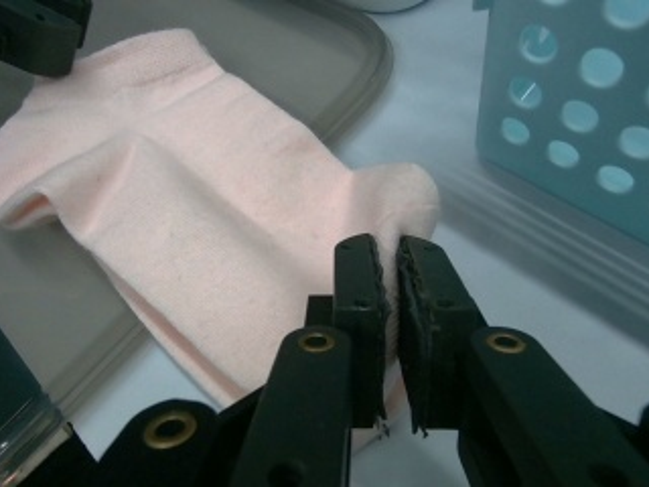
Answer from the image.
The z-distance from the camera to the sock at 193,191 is 14 cm.
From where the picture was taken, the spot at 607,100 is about 10 cm away.
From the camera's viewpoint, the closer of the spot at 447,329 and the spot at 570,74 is the spot at 447,329.
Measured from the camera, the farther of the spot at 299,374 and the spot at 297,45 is the spot at 297,45.
